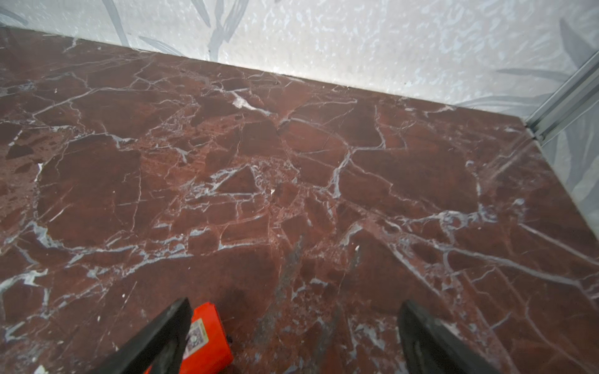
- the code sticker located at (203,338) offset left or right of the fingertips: 6 centimetres left
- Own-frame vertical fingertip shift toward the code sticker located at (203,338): Down
